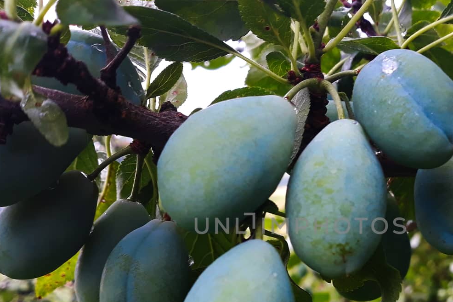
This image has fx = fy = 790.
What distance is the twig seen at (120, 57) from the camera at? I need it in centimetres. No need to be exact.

24 centimeters

